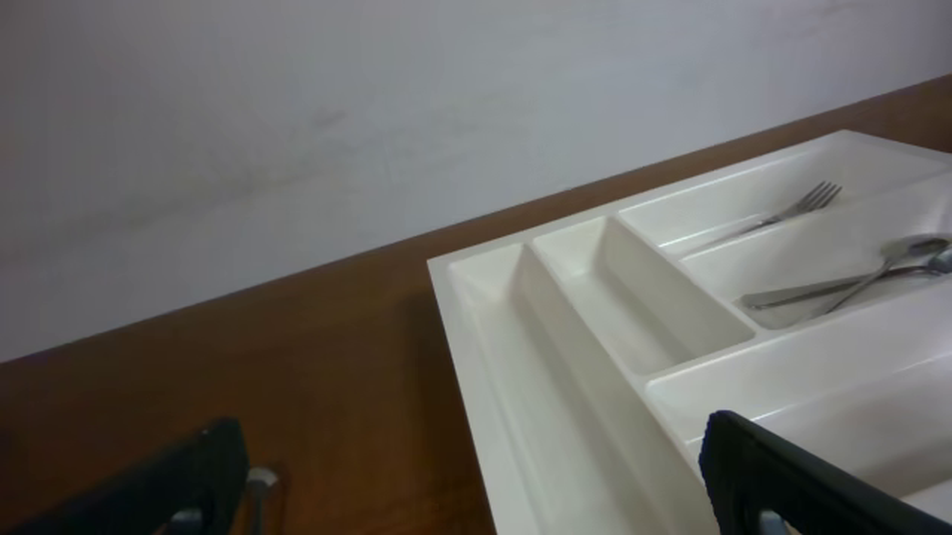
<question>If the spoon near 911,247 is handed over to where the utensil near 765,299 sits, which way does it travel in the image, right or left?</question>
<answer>left</answer>
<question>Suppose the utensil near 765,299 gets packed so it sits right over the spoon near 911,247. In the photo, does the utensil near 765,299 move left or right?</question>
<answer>right</answer>
